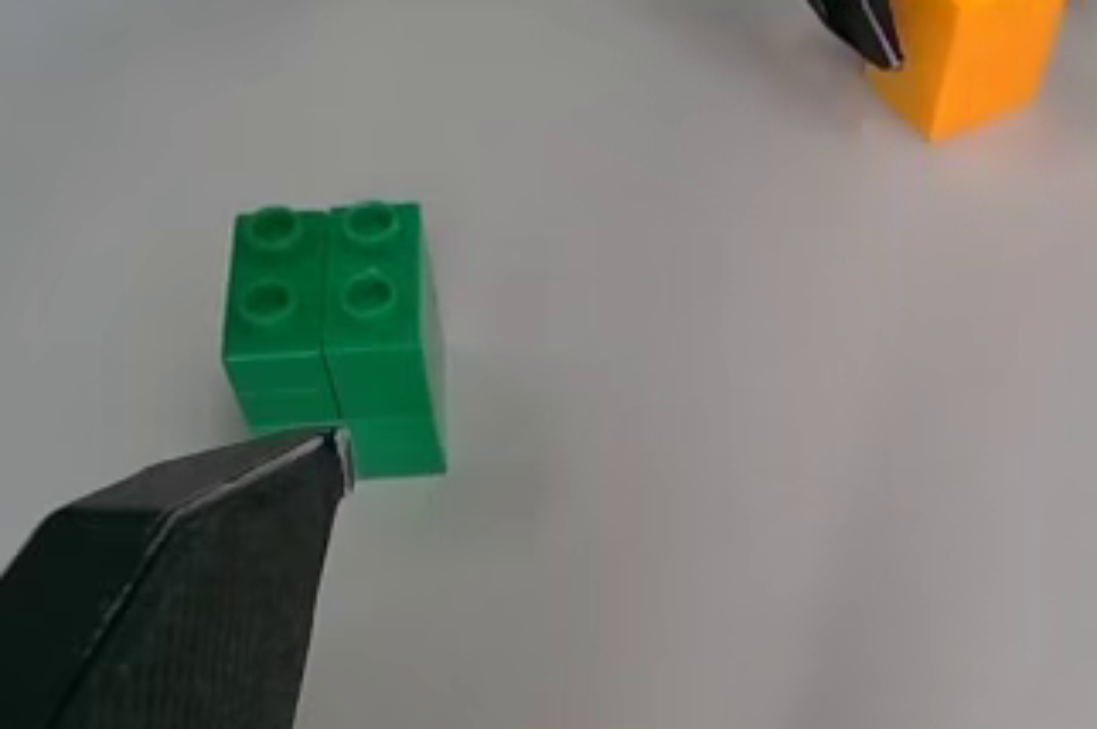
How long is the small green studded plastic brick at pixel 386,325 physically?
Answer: Approx. 46 mm.
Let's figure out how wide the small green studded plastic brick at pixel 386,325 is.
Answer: Approx. 17 mm.
